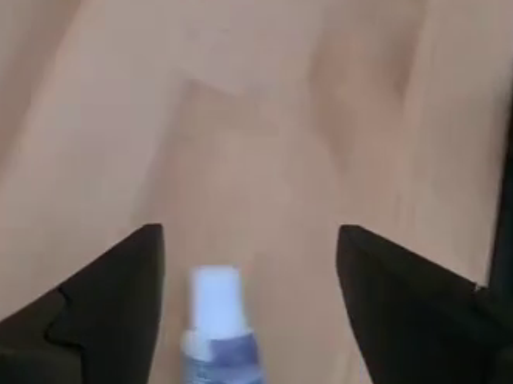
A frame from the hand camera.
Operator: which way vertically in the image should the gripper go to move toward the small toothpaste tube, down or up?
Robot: down
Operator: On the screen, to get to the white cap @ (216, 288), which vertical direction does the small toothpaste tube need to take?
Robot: up
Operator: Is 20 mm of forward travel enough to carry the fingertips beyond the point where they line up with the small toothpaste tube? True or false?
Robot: false
